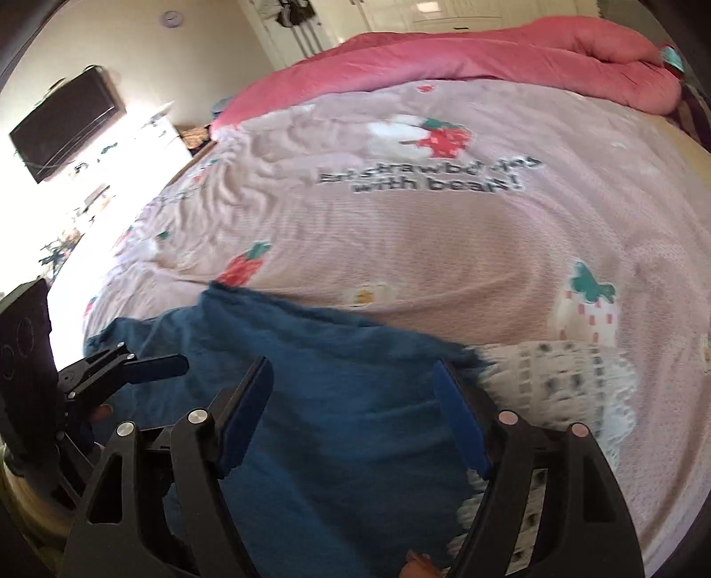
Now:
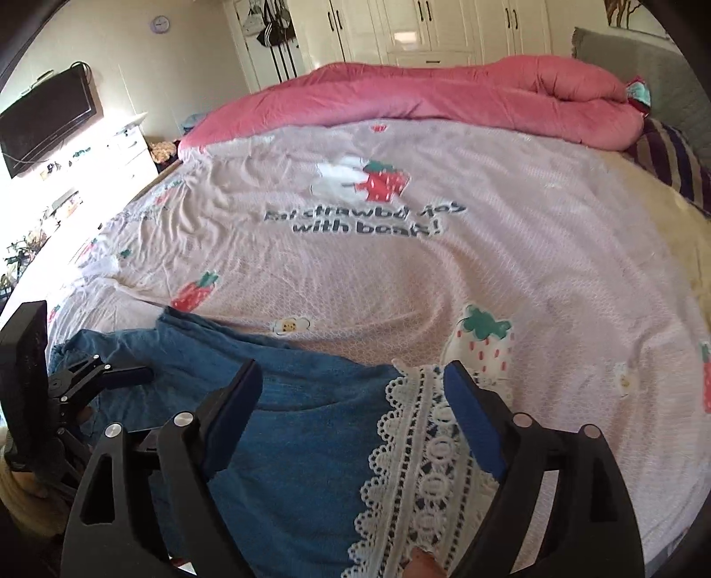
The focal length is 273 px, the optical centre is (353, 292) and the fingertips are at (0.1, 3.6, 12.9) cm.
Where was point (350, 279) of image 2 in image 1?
[432, 238]
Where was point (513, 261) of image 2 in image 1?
[601, 219]
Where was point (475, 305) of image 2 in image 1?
[582, 263]
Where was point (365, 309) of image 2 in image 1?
[455, 271]
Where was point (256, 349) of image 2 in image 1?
[318, 327]
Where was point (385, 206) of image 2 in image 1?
[453, 162]
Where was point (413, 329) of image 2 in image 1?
[514, 292]
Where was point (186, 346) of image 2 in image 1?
[234, 327]
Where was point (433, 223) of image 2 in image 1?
[510, 178]
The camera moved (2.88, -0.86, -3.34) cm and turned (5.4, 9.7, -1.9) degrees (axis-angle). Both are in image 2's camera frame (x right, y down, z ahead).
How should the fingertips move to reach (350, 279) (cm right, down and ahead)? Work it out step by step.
In image 1: (432, 238)
Lens distortion: too large to triangulate
Depth by eye ≈ 24.4 cm
Right of the camera = (x - centre x) · depth / focal length = (350 - 353) · 24.4 / 273 = -0.3 cm
Down from the camera = (y - centre y) · depth / focal length = (279 - 292) · 24.4 / 273 = -1.2 cm
From the fingertips = (right, down, depth) - fingertips = (-0.3, -1.2, 24.4) - (0.1, 3.6, 12.9) = (-0.4, -4.8, 11.5) cm
Would the fingertips close on that exact spot? no
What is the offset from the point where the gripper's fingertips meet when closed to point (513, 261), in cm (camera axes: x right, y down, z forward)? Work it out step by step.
In image 1: (601, 219)
Lens distortion: too large to triangulate
Depth by eye ≈ 21.1 cm
Right of the camera ≈ 14.2 cm
Down from the camera ≈ -2.8 cm
From the fingertips = (right, down, depth) - fingertips = (14.2, -2.8, 21.1) - (0.1, 3.6, 12.9) = (14.1, -6.4, 8.2) cm
Would the fingertips close on that exact spot? no
